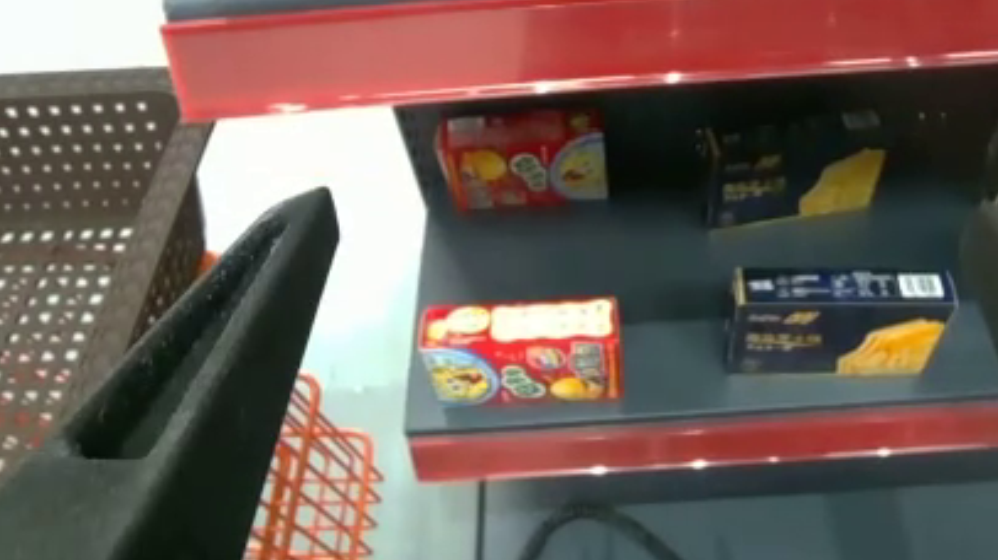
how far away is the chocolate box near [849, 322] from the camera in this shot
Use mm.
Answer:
It's 656 millimetres away.
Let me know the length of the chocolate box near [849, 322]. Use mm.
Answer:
About 170 millimetres, I think.
